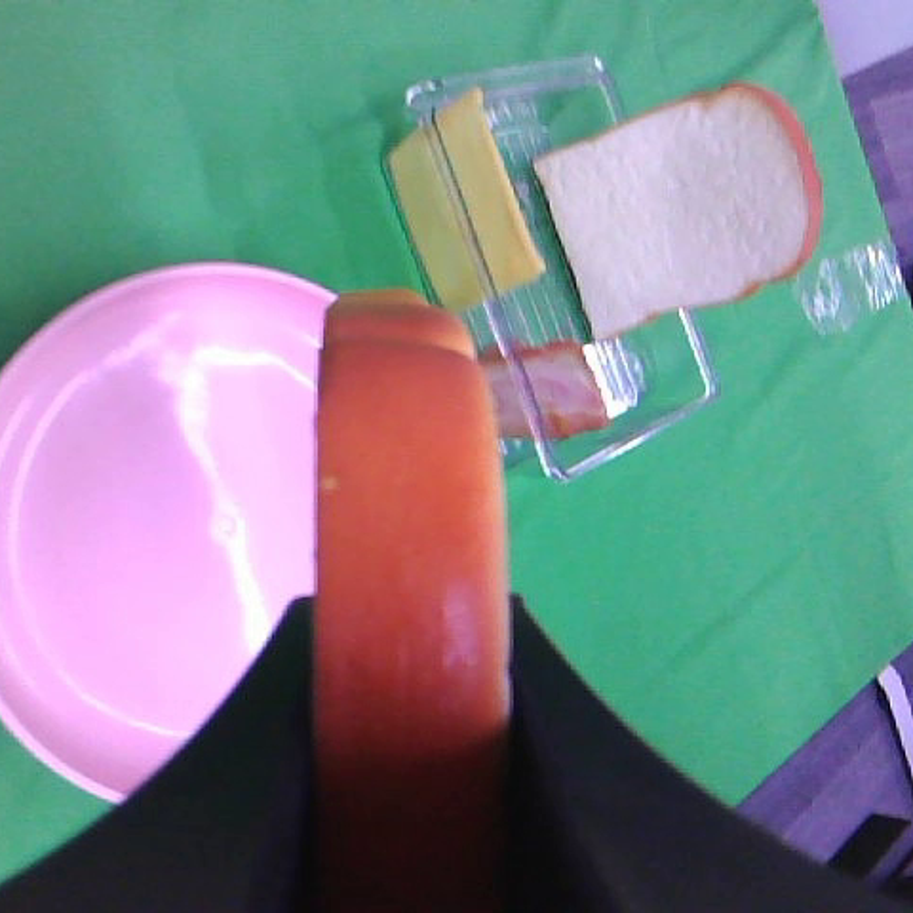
**Question:** farther from camera: the round pink plate or the bread slice at pixel (x=687, y=208)?
**Answer:** the bread slice

**Question:** the bread slice at pixel (x=687, y=208) how wide
**Answer:** 127 millimetres

**Question:** Find the real distance, not the image one, between the round pink plate at pixel (x=128, y=512) and the bread slice at pixel (x=687, y=208).
**Answer:** 299 millimetres

